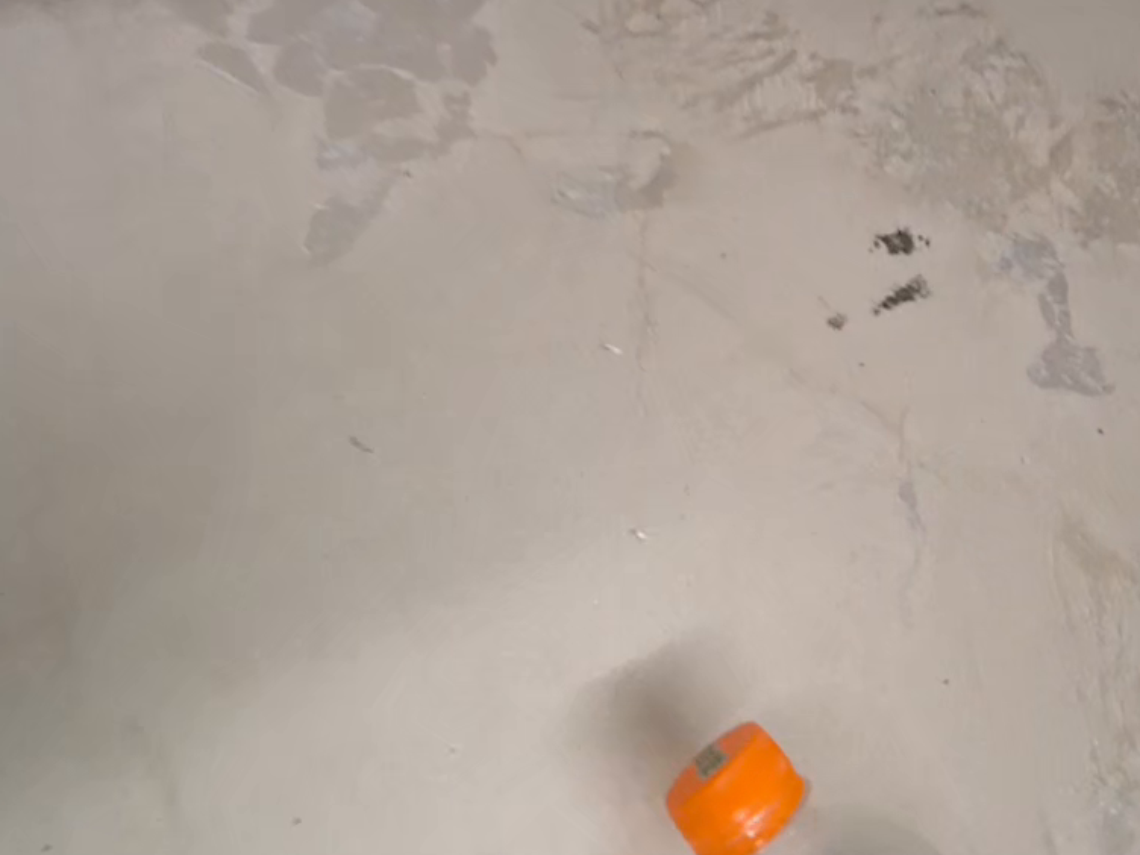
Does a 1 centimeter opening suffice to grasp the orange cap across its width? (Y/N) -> N
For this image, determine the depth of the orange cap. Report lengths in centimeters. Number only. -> 22.9
